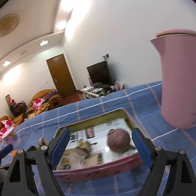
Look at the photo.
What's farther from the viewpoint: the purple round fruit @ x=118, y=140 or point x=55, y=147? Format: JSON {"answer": "purple round fruit @ x=118, y=140"}
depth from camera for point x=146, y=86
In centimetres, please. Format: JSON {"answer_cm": 29.4}
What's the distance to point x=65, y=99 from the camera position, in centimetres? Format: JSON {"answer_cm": 413.4}
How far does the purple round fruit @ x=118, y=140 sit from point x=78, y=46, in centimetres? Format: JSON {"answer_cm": 284.5}
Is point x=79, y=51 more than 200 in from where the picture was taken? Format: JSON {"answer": false}
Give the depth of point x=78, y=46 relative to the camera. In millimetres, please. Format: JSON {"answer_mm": 2420}
